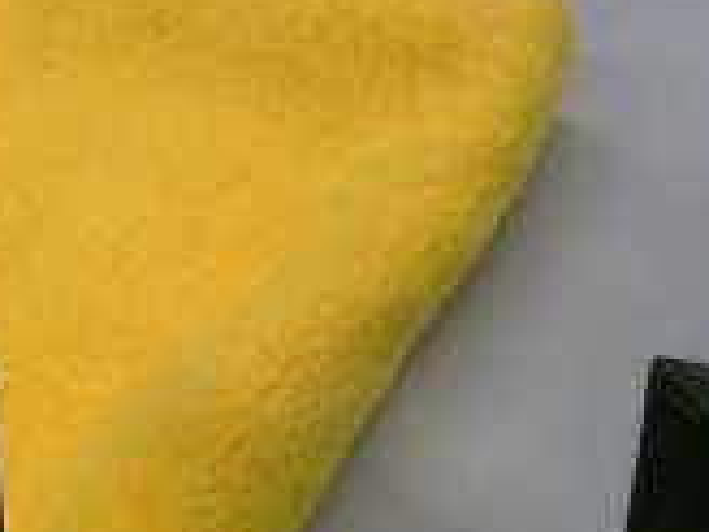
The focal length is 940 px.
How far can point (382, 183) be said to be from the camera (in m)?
0.159

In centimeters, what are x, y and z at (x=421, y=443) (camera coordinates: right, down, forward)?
(1.1, 2.9, 15.4)

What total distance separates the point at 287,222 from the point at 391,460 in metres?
0.044

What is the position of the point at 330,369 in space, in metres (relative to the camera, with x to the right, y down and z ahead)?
(-0.004, 0.016, 0.140)

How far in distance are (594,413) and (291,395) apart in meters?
0.051

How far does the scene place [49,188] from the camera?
177mm

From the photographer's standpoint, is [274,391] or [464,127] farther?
[464,127]

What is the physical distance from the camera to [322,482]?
0.462ft

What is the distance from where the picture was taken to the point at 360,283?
146mm

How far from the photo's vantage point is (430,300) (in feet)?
0.497

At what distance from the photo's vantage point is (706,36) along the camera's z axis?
0.206 metres

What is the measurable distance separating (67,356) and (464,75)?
3.28 inches

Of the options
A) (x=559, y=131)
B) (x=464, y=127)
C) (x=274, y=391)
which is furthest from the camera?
(x=559, y=131)

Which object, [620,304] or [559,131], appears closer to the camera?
[620,304]

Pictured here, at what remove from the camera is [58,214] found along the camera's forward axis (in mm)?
173

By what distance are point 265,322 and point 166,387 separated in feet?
0.059

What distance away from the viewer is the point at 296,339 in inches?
5.49

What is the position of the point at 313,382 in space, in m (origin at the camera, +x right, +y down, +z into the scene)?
(-0.006, 0.017, 0.138)

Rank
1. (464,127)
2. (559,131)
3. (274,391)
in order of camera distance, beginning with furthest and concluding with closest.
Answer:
1. (559,131)
2. (464,127)
3. (274,391)

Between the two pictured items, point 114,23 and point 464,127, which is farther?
point 114,23

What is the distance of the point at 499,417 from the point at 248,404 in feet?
0.145

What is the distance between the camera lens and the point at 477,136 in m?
0.162
